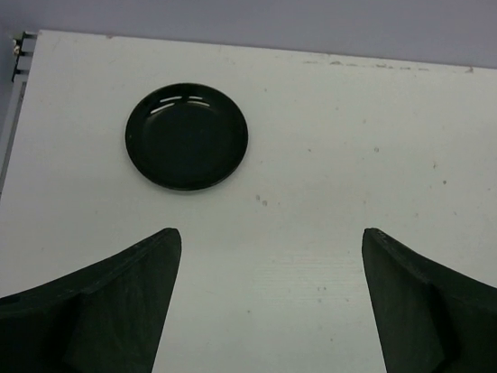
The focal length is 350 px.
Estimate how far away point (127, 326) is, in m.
0.101
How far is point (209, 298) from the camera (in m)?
0.399
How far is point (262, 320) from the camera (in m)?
0.401
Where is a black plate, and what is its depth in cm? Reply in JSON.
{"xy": [186, 133], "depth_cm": 45.1}
